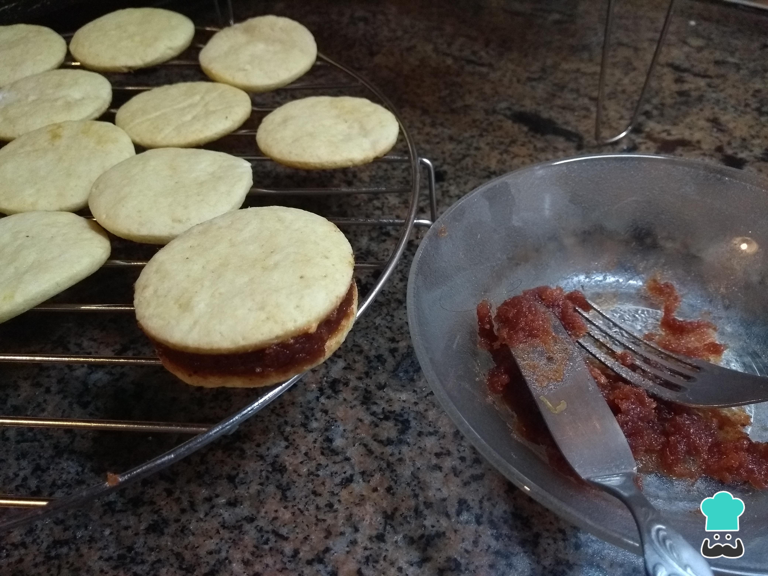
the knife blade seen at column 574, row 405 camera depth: 0.237 m.
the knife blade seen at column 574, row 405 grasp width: 0.018 m.
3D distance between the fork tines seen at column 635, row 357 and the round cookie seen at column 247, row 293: 0.124 m.
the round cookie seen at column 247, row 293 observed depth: 0.242 m.
